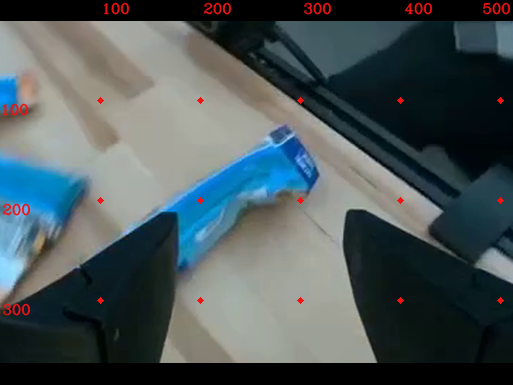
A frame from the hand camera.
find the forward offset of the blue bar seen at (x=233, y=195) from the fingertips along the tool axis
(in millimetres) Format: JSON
{"estimate_mm": 106}
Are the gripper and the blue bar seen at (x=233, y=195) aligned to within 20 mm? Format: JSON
{"estimate": false}
